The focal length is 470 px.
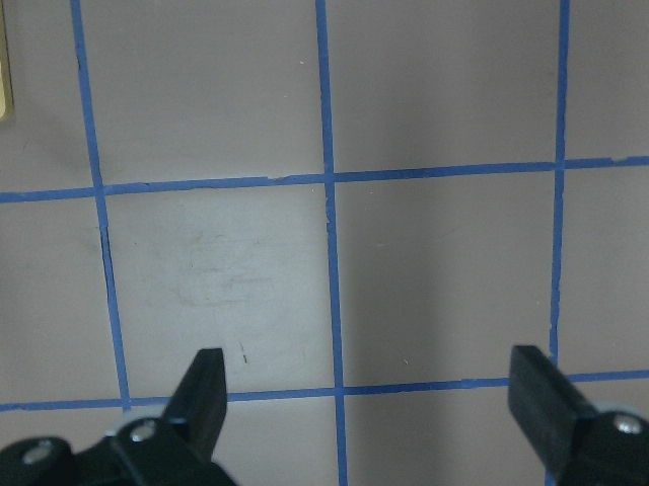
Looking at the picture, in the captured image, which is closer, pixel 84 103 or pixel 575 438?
pixel 575 438

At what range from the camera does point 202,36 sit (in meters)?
0.468

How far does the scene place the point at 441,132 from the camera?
487 mm

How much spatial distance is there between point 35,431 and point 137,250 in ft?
0.812

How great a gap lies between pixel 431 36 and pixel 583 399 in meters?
0.434

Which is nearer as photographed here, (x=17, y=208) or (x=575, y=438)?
(x=575, y=438)

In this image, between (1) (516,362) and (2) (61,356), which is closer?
(1) (516,362)

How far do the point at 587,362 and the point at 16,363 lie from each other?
63.6 centimetres

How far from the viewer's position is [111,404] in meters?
0.533

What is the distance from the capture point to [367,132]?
19.12 inches

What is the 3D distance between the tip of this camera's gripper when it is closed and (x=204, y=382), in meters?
0.057

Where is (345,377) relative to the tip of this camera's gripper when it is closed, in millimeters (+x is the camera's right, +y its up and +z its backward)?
(3, -113, -371)

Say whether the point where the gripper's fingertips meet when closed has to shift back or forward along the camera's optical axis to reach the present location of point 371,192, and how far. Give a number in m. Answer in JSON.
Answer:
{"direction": "forward", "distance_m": 0.337}

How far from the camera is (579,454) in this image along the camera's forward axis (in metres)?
0.087

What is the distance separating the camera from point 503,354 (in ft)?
1.731

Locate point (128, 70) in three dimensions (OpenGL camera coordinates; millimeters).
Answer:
(-204, 171, -473)

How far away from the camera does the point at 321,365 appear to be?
20.75 inches

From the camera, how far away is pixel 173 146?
48.6cm

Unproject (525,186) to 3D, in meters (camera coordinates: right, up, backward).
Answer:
(0.202, 0.057, -0.497)

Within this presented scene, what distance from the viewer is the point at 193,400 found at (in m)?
0.114

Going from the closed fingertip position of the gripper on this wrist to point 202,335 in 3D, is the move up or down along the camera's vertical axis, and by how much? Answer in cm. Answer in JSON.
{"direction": "down", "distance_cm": 6.5}

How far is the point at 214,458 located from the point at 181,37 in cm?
45.7

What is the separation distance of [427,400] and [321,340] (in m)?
0.139

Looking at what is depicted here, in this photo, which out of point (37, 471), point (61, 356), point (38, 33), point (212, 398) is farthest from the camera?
point (61, 356)

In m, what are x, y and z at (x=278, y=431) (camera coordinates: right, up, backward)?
(-0.062, -0.217, -0.540)

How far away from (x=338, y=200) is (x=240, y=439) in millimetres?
295

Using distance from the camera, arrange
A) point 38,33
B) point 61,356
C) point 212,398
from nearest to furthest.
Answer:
point 212,398 → point 38,33 → point 61,356
